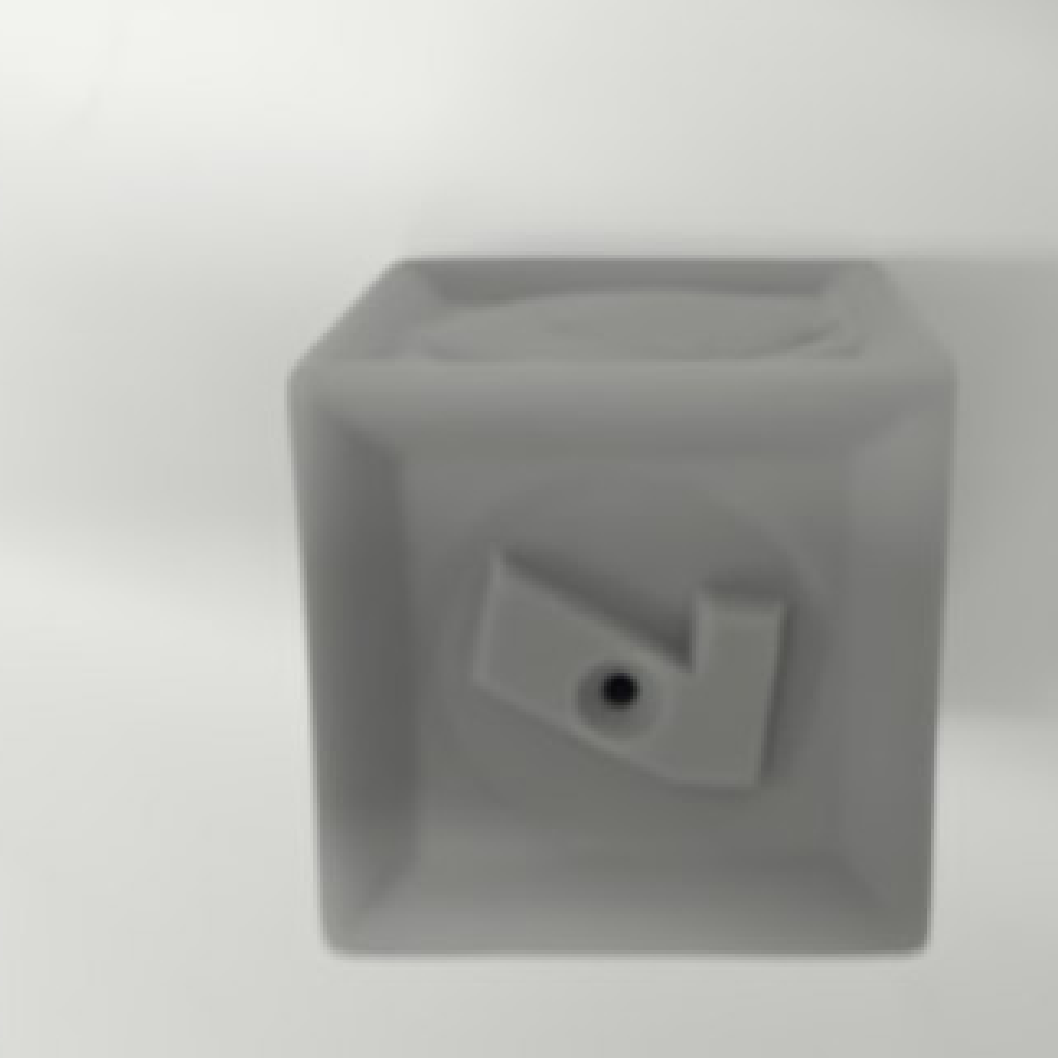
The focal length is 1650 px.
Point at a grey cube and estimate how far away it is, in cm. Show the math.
Position in the image: (625, 504)
Edges: (308, 607), (938, 607)
Apparent span = 938 - 308 = 630 px
Physical span ≈ 5.4 cm
Depth = focal length × physical span / apparent span = 1650 × 5.4 / 630 = 14.1 cm
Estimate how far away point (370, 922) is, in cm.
14.8
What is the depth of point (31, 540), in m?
0.20
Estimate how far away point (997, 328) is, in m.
0.19
